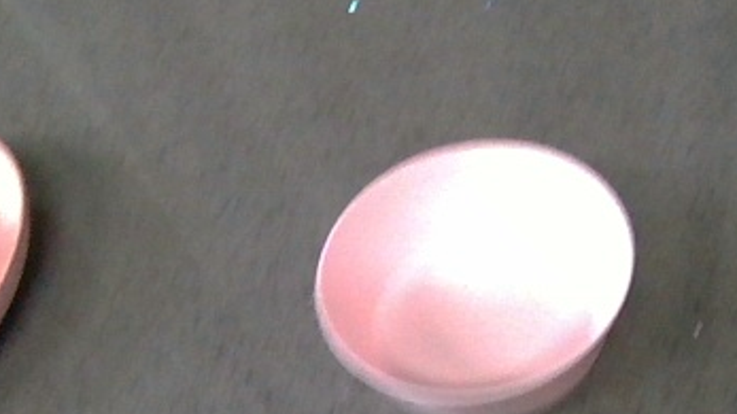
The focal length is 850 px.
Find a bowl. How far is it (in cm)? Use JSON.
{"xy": [474, 274], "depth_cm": 37.0}
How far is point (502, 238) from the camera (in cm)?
36.9
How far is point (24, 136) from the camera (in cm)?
51.8
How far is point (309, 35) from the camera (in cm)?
51.1
